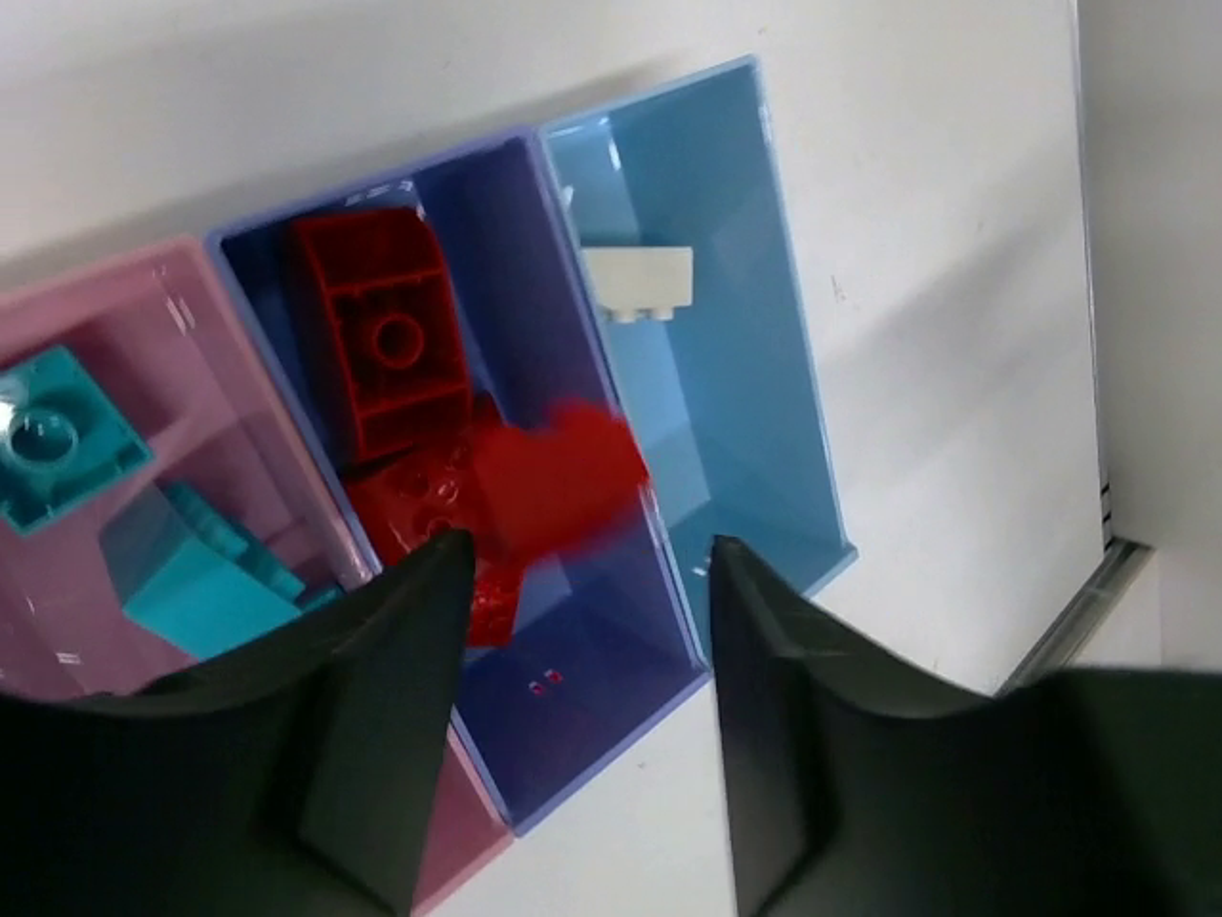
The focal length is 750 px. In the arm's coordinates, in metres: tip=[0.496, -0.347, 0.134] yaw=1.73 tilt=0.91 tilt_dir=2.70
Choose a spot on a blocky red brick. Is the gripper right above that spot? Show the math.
Blocky red brick: at (392, 354)
Spot straight below the gripper: (427, 483)
Gap right in the image ≈ -0.013 m
Gap up in the image ≈ 0.038 m
Image right, in the arm's axes = (cos(yaw), sin(yaw)) = (cos(1.73), sin(1.73)) = (-0.159, 0.987)
Image up, in the arm's axes = (-sin(yaw), cos(yaw)) = (-0.987, -0.159)
Move = gap right × image right + gap up × image up = -0.013 × (-0.159, 0.987) + 0.038 × (-0.987, -0.159) = (-0.035, -0.019) m
Target = tip + move = (0.496, -0.347) + (-0.035, -0.019) = (0.461, -0.366) m
Distance to move = √((-0.035)² + (-0.019)²) = 0.040 m
Lined up (within 0.02 m)? 0.040 ≥ 0.02, so no
